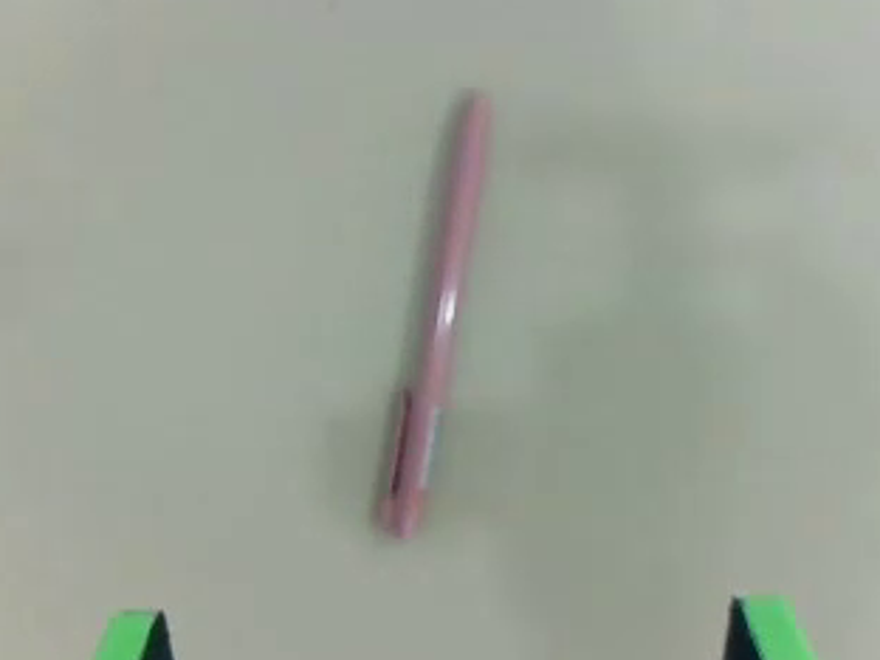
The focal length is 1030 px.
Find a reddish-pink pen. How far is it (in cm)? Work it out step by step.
Position in the image: (444, 322)
Edge pixels: (394, 535), (487, 102)
Size in pixels = sqrt((487 - 394)^2 + (535 - 102)^2) = 443 px
Real size ≈ 13.7 cm
Depth = focal length * real size / size in pixels = 1030 * 13.7 / 443 = 31.9 cm
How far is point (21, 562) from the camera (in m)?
0.321
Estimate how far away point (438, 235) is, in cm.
31.4
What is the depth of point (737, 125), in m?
0.315
